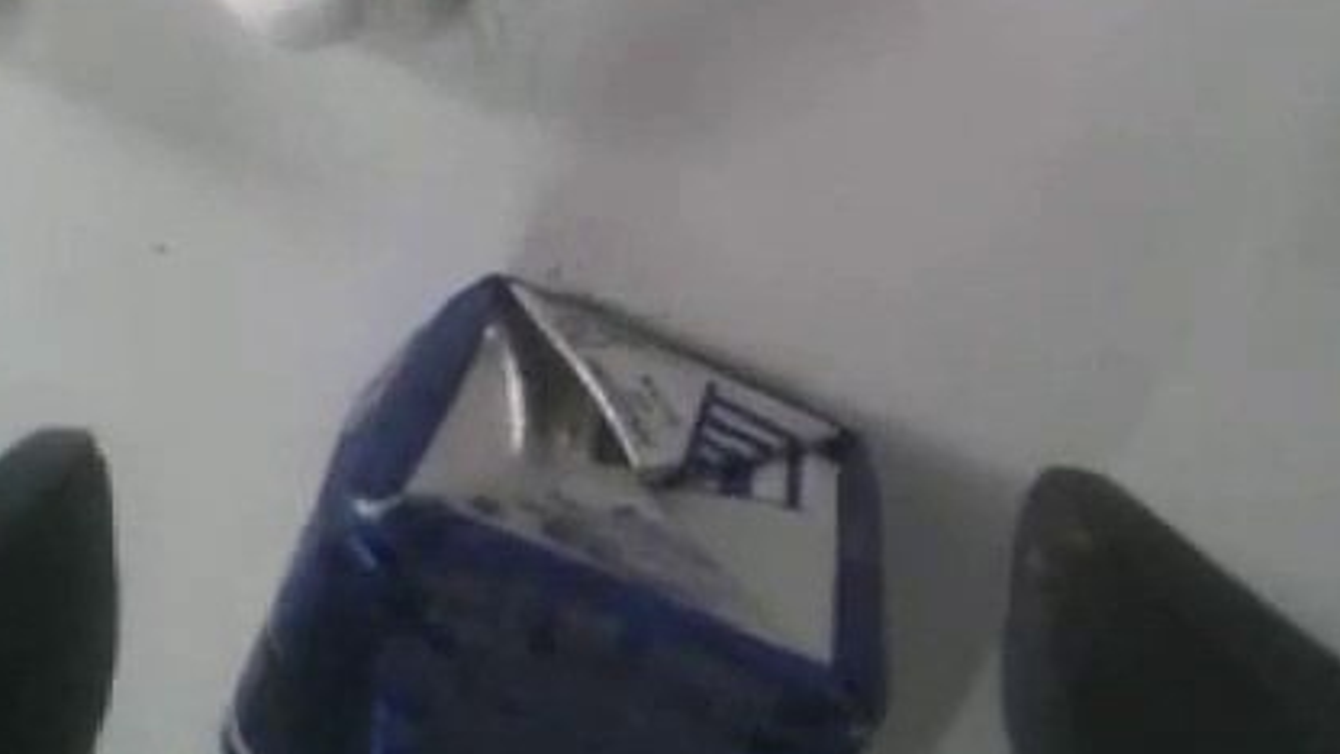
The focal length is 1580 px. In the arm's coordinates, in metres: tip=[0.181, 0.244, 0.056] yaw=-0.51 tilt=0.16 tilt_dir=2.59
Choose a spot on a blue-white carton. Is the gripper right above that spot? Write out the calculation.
Blue-white carton: pixel (578, 704)
Where the gripper would land: (566, 570)
Gap right in the image ≈ 0.002 m
Gap up in the image ≈ -0.008 m
Image right, in the arm's axes = (cos(yaw), sin(yaw)) = (cos(-0.51), sin(-0.51)) = (0.873, -0.488)
Image up, in the arm's axes = (-sin(yaw), cos(yaw)) = (0.488, 0.873)
Move = gap right * image right + gap up * image up = 0.002 * (0.873, -0.488) + (-0.008) * (0.488, 0.873) = (-0.002, -0.008) m
New position = tip + move = (0.181, 0.244) + (-0.002, -0.008) = (0.179, 0.236) m
Length of the move = sqrt((-0.002)^2 + (-0.008)^2) = 0.008 m
Lined up (within 0.02 m)? 0.008 < 0.02, so yes
